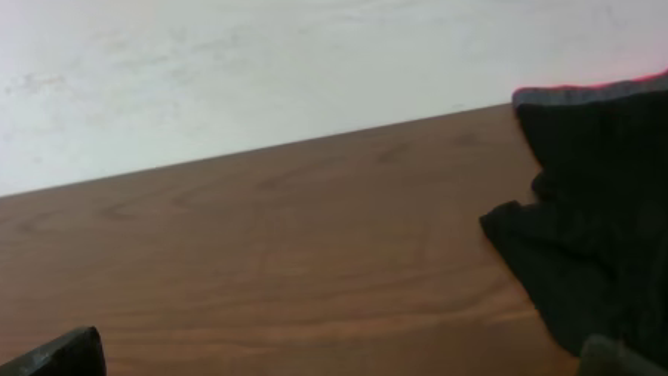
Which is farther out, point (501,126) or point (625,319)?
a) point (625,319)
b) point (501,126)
b
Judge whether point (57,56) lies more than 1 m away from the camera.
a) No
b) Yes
a
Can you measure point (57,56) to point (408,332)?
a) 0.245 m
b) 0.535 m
b
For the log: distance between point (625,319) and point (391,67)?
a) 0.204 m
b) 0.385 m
b
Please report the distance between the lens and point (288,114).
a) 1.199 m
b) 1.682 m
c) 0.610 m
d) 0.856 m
c
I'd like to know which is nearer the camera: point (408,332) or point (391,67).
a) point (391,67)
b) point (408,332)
b
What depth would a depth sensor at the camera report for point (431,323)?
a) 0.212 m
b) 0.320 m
b
